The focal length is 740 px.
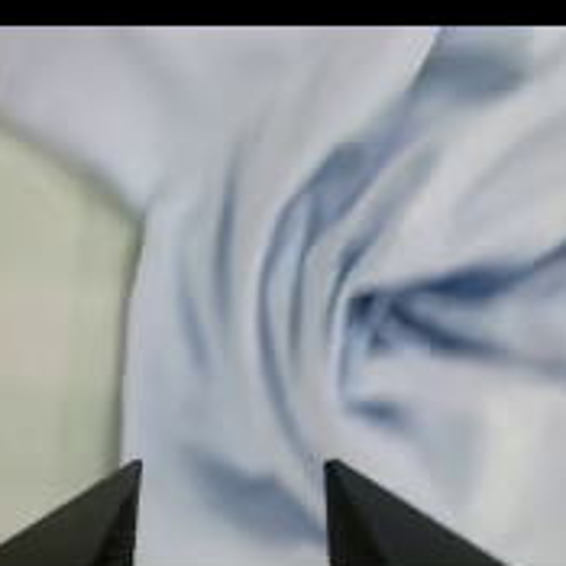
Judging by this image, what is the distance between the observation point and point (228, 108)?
0.306 m

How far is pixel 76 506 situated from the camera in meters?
0.153

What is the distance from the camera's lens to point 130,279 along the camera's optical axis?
297 mm

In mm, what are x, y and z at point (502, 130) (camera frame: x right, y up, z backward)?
(91, 63, -324)

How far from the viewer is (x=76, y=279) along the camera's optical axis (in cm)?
29.2

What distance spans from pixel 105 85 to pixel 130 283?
0.253 feet

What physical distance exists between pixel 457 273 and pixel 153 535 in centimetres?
16.9

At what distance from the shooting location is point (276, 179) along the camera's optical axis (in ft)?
0.994

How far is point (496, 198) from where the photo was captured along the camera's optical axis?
1.065ft

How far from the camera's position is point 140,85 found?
0.294 meters

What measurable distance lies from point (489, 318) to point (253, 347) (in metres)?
0.105

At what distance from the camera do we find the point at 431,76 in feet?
1.045

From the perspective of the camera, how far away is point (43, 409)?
29.2 centimetres

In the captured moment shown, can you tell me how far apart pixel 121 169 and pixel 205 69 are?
5.2 cm

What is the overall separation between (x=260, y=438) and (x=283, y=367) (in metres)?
0.031

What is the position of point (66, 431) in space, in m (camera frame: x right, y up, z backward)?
(-0.088, -0.061, -0.294)

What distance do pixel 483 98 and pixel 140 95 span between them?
14.2cm

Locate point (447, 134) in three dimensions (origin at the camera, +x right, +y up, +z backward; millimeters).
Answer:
(68, 61, -319)
